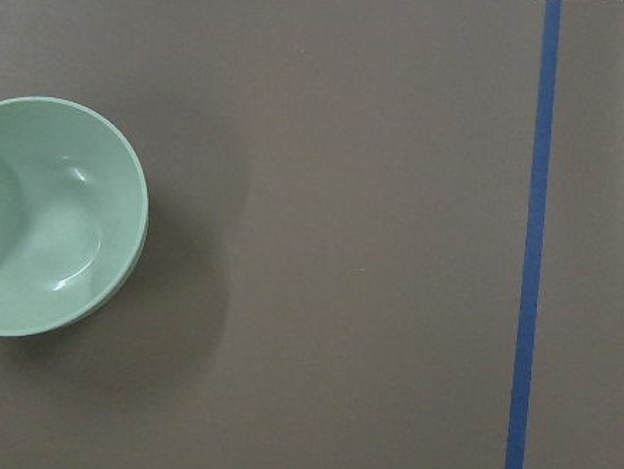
Does the spot at column 577, row 343 fall at a range of less than 25 inches from the camera? Answer yes or no. Answer: Yes
What's the depth of the spot at column 543, row 139 in this frame in inches? Answer: 16.9 inches
camera to the spot at column 400, row 282 distance pls
Report lengths in inches. Answer: 15.8 inches
Where along the depth axis is the spot at column 544, row 180, counting from the camera in inches? Answer: 16.6 inches
